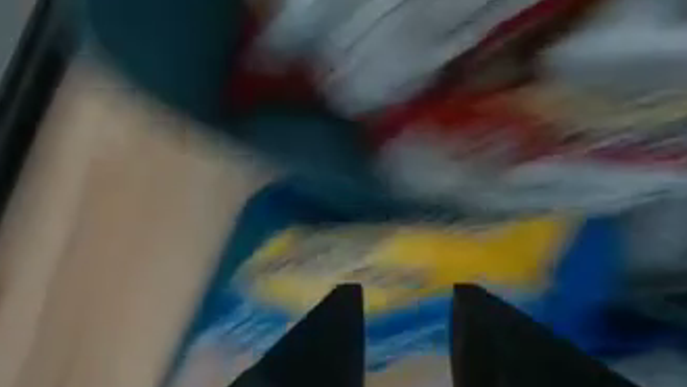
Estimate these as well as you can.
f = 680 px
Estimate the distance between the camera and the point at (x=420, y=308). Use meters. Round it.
approx. 0.17 m

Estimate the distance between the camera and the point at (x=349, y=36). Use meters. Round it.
approx. 0.24 m

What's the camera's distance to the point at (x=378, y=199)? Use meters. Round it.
approx. 0.22 m

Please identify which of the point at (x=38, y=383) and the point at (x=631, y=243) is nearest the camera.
the point at (x=631, y=243)

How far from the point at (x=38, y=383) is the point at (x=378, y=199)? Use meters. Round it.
approx. 0.19 m

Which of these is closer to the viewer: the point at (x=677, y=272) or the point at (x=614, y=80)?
the point at (x=677, y=272)

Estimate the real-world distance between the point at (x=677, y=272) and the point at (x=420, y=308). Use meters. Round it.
approx. 0.08 m

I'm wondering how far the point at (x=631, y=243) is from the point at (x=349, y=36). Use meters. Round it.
approx. 0.11 m

